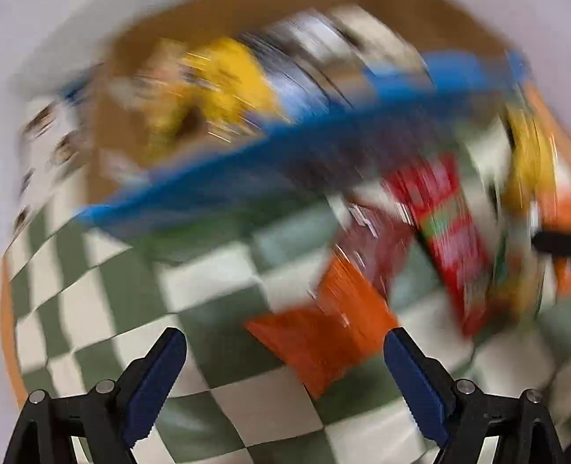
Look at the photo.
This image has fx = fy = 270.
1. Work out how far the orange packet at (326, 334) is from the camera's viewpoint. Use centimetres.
Looks like 19.2 centimetres.
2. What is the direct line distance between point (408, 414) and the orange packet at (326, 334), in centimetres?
11.2 centimetres
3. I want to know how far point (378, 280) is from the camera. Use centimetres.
The depth is 19.8 centimetres.
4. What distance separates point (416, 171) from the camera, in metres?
0.210 metres, roughly.
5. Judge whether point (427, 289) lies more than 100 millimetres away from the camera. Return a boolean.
True
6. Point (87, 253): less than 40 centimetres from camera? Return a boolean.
True
